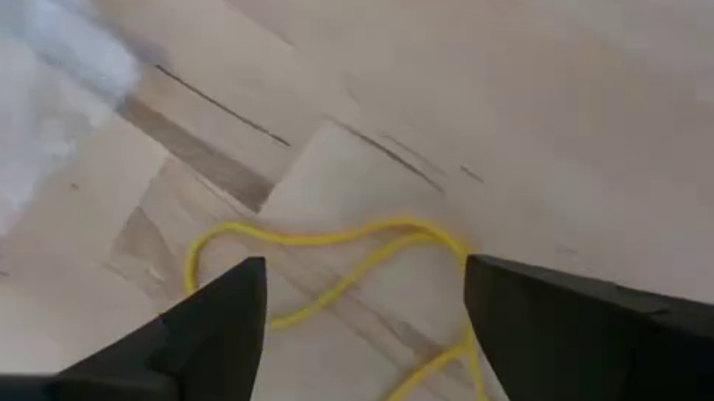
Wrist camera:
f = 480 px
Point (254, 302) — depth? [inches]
I'd say 3.6 inches.

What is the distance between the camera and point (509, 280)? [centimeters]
The depth is 8.9 centimeters.

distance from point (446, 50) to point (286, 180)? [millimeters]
It comes to 55 millimeters.

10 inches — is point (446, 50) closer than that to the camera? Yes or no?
yes

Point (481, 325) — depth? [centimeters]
Looks like 10.1 centimeters.

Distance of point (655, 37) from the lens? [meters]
Point (655, 37) sits about 0.122 meters away.

